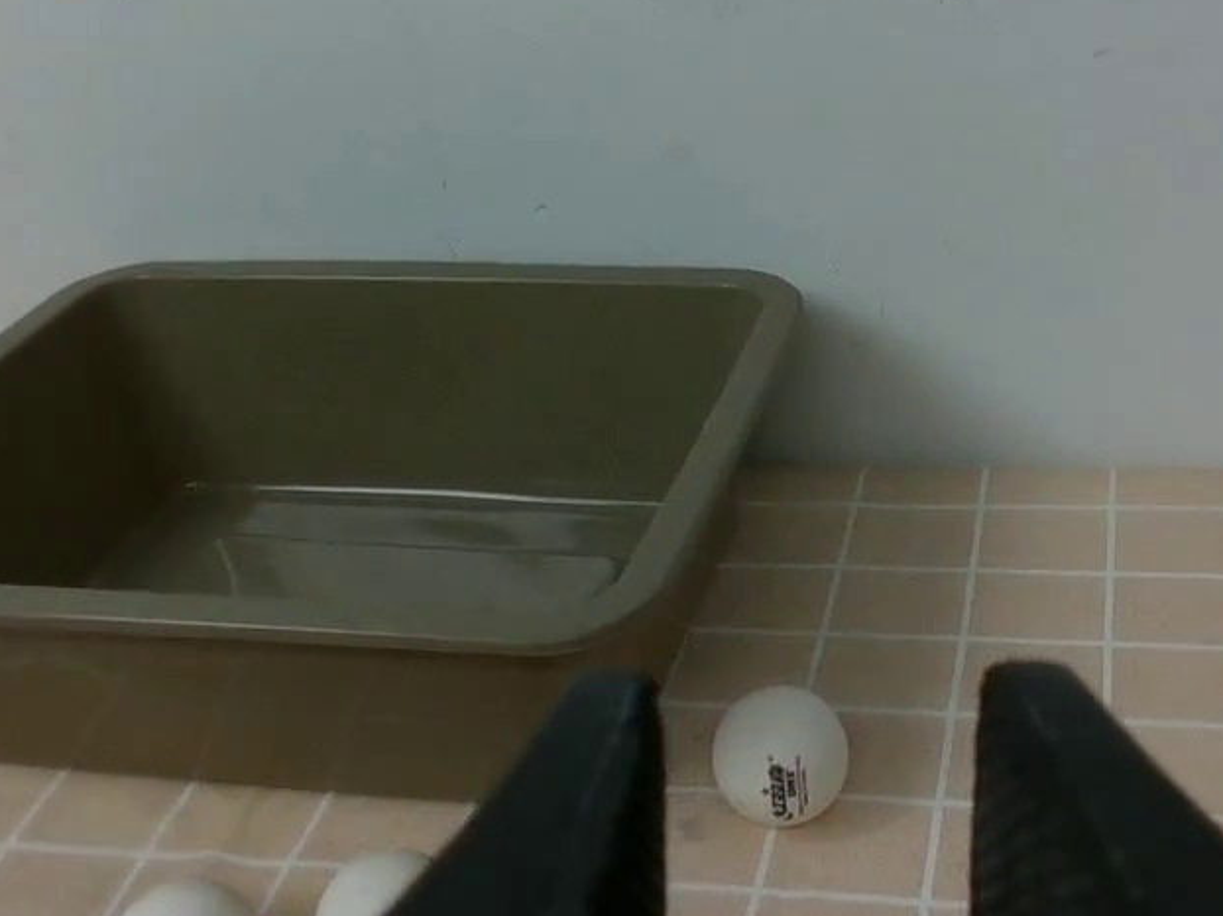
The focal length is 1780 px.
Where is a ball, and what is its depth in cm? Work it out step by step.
Pixel: (781, 738)
Opposite edges: (780, 687), (780, 826)
Apparent size = 826 - 687 = 139 px
Physical size ~ 3.9 cm
Depth = focal length * physical size / apparent size = 1780 * 3.9 / 139 = 49.9 cm
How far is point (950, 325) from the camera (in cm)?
67.2
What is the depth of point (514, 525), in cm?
68.5
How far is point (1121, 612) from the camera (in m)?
0.602
